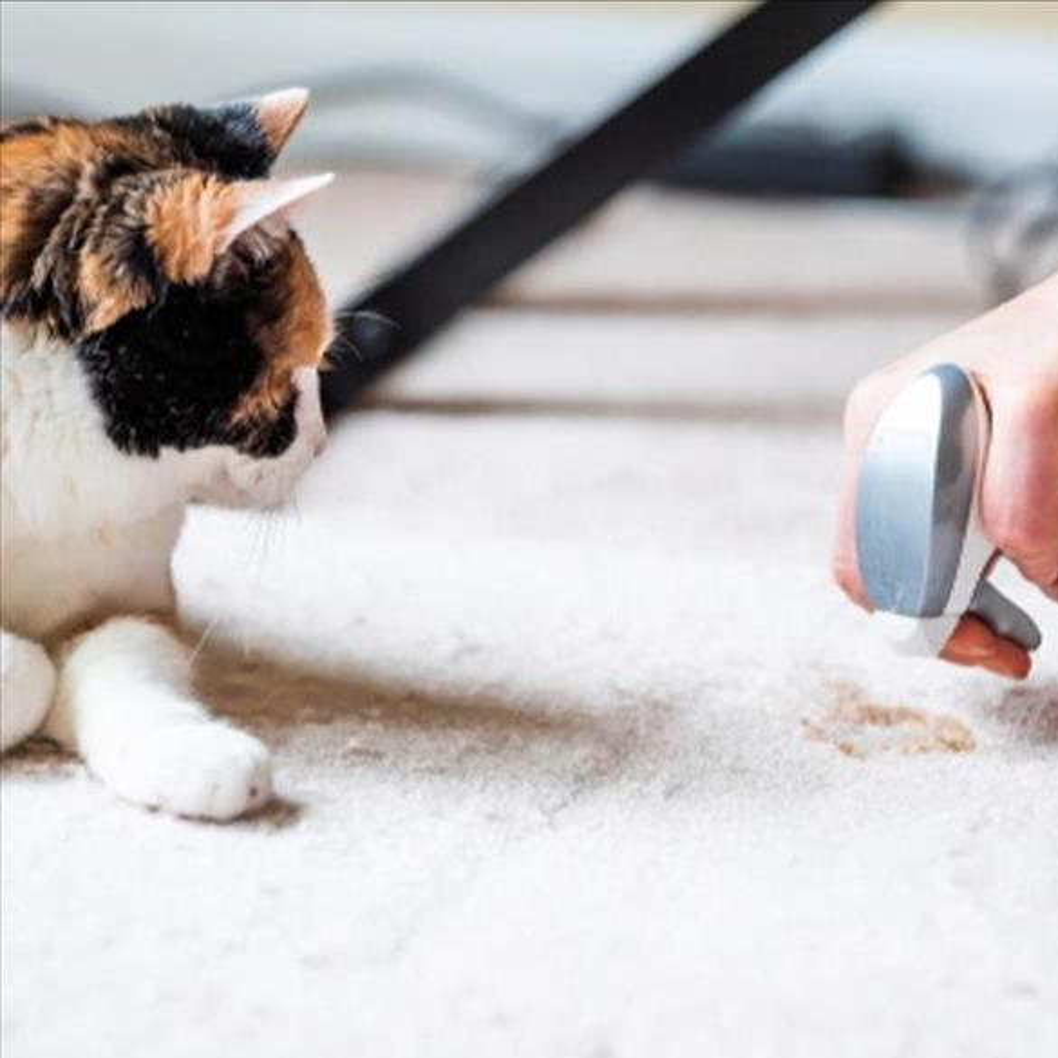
(1) What does the dirt spot measure lengthwise?
Solution: It's 0.060 metres long.
